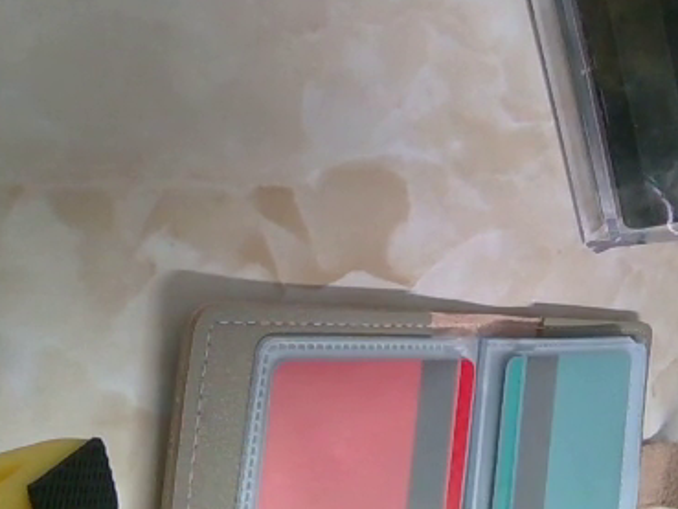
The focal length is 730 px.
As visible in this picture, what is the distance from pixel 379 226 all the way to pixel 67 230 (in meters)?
0.066

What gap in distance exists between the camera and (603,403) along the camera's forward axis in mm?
199

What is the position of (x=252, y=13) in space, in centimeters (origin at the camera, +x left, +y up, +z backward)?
(1.6, 4.6, -13.7)

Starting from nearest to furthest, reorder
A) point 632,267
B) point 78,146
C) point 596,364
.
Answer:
point 78,146, point 596,364, point 632,267

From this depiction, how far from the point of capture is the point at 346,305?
155 mm

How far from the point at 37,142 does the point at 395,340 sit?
0.259 ft

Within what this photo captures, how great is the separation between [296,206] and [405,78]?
4.1cm

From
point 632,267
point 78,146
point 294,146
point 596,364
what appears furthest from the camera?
point 632,267

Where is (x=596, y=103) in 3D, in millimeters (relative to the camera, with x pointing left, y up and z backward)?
(-67, 39, -181)

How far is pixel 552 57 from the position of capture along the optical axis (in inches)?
7.55

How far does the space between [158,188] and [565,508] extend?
13.6 centimetres

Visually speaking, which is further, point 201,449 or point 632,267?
point 632,267

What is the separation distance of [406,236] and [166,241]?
0.187 ft

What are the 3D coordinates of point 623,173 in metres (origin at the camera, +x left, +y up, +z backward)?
(-0.075, 0.021, -0.184)

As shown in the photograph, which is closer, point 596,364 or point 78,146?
point 78,146

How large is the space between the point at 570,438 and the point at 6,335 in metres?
0.140

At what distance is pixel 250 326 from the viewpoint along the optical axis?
0.138 meters

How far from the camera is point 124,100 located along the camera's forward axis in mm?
124

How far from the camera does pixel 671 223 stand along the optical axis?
18.3 centimetres

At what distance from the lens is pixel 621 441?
0.677 feet

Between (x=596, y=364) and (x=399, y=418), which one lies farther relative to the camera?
(x=596, y=364)

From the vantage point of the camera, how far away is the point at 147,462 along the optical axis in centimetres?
13.1

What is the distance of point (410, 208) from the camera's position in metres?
0.164
